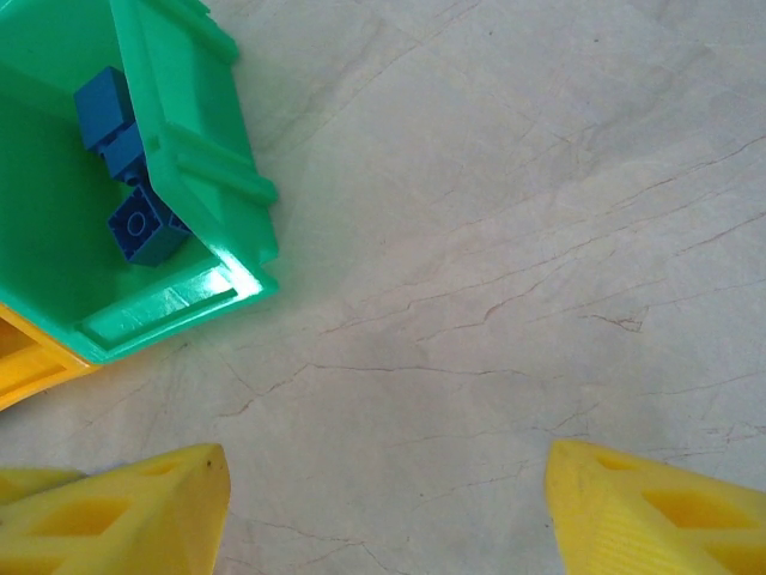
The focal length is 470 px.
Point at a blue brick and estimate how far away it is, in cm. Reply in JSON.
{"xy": [123, 155], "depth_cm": 24.8}
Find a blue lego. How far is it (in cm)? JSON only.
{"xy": [102, 101], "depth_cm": 25.8}
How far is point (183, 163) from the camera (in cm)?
18.0
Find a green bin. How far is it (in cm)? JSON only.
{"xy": [67, 278], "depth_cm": 24.1}
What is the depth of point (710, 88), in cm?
17.1
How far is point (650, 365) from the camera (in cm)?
17.3
